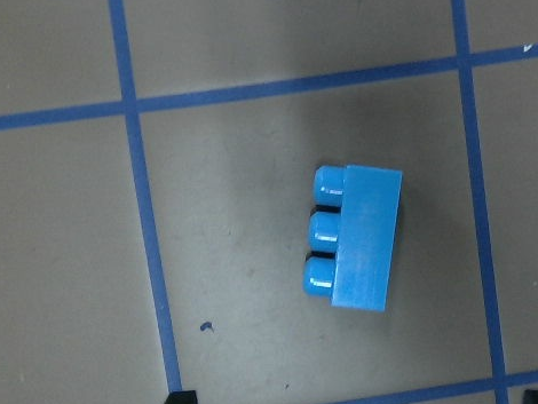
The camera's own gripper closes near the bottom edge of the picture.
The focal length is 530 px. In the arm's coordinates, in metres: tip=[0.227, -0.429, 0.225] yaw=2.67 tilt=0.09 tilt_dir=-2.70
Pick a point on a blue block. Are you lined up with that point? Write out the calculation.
Blue block: at (356, 235)
Where the gripper would land: (326, 281)
Gap right in the picture ≈ 0.020 m
Gap up in the picture ≈ 0.031 m
Picture right, in the arm's axes = (cos(yaw), sin(yaw)) = (cos(2.67), sin(2.67)) = (-0.891, 0.454)
Picture up, in the arm's axes = (-sin(yaw), cos(yaw)) = (-0.454, -0.891)
Move = gap right × picture right + gap up × picture up = 0.020 × (-0.891, 0.454) + 0.031 × (-0.454, -0.891) = (-0.032, -0.019) m
Goal = tip + move = (0.227, -0.429) + (-0.032, -0.019) = (0.195, -0.448) m
Distance to move = √((-0.032)² + (-0.019)²) = 0.037 m
Lined up (within 0.02 m)? 0.037 ≥ 0.02, so no
